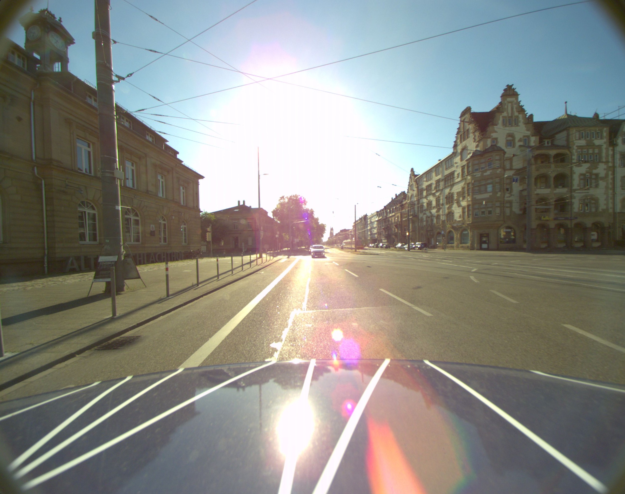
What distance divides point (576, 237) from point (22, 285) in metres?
59.7

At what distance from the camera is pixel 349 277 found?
36.5ft

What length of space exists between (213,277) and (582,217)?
49.6m

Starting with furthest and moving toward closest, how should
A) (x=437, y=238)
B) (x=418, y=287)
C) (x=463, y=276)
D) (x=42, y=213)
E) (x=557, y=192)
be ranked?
(x=437, y=238) → (x=557, y=192) → (x=42, y=213) → (x=463, y=276) → (x=418, y=287)

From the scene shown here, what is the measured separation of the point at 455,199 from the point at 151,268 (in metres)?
47.5

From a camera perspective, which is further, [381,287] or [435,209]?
[435,209]

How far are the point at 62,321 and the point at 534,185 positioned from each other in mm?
51242

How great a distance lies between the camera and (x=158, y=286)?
9071 millimetres

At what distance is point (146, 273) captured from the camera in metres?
12.7

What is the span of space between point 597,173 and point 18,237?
60.7m

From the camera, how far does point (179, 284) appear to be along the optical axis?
31.6 feet

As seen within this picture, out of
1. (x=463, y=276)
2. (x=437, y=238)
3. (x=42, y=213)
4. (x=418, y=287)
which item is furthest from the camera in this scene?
(x=437, y=238)

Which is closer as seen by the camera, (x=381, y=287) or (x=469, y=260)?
(x=381, y=287)

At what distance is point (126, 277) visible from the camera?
25.1 ft

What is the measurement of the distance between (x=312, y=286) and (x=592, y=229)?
5142cm

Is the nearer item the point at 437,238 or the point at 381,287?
the point at 381,287

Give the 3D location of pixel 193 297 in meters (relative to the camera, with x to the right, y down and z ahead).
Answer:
(-4.01, 1.59, 7.31)

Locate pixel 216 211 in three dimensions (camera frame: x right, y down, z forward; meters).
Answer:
(-24.74, -9.60, 55.61)

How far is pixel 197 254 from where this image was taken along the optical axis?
2419cm

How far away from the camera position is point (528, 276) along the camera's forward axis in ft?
33.8

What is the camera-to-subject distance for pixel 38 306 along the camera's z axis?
6.22 metres

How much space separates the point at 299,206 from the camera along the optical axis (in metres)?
62.7

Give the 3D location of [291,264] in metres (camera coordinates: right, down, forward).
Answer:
(-1.86, 1.30, 18.38)
